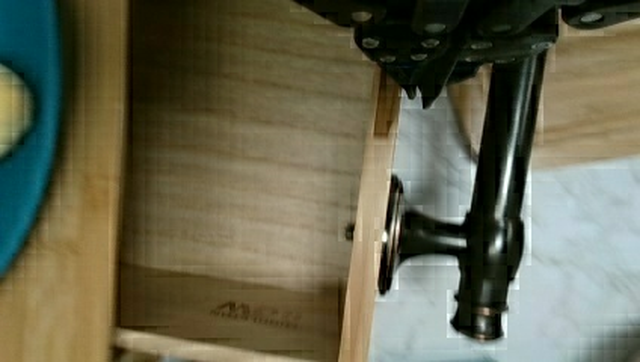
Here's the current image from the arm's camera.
The surface at (150, 317) is how far from the camera? Give it in cm. Tell me briefly.
Around 21.6 cm.

Tell me the distance from the viewpoint to the surface at (141, 208). Give it in cm. Tell me briefly.
I'd estimate 28.6 cm.

The surface at (414, 322) or the surface at (104, 85): which one is nearer the camera? Tell me briefly.
That would be the surface at (104, 85).

Quick sanity check: the surface at (562, 269) more than 60 cm out from the camera?
no

depth check: the surface at (236, 106) beyond the surface at (204, 347)?
yes

